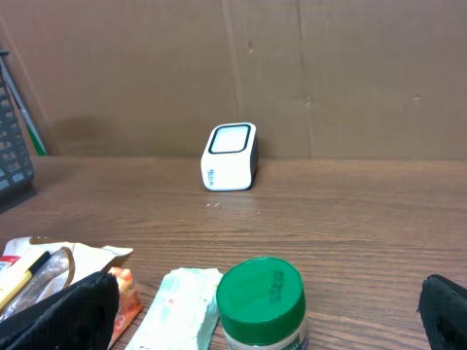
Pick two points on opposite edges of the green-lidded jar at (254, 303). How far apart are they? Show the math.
Actual span ≈ 6.2 cm
Endpoints: (218, 303), (305, 303)
Span in the image = 305 - 218 = 87 px
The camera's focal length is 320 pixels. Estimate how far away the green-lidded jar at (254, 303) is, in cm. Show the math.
Depth = focal length × actual span / span in the image = 320 × 6.2 / 87 = 22.8 cm
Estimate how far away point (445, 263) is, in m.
0.343
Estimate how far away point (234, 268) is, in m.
0.256
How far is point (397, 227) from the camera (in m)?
0.409
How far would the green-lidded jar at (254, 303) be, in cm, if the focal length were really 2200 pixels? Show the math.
Depth = focal length × actual span / span in the image = 2200 × 6.2 / 87 = 156.8 cm
